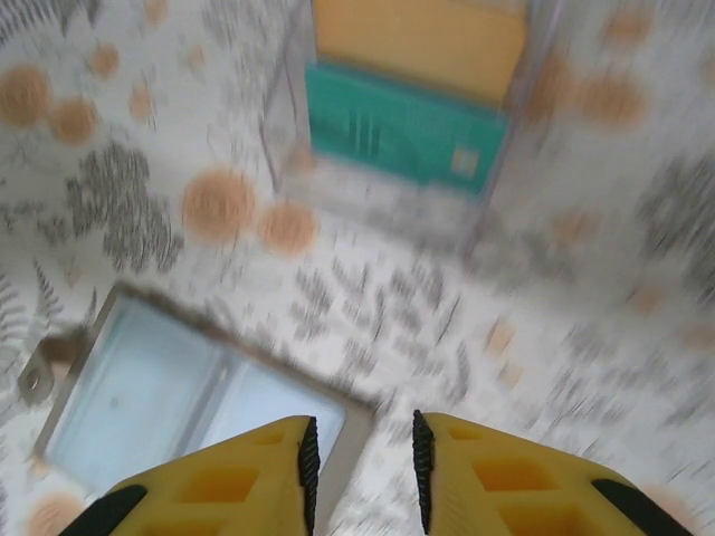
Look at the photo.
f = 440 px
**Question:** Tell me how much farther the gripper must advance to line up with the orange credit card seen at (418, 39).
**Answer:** 12.9 cm

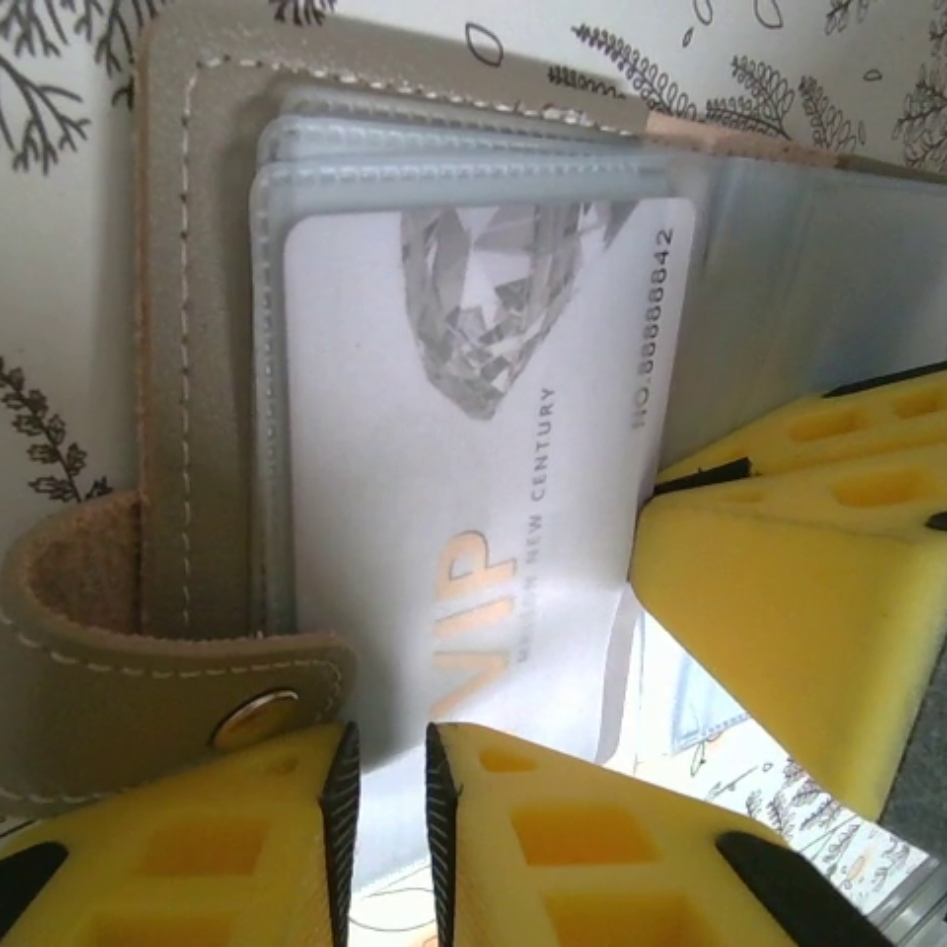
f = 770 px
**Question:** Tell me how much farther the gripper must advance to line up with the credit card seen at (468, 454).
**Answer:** 0.8 cm

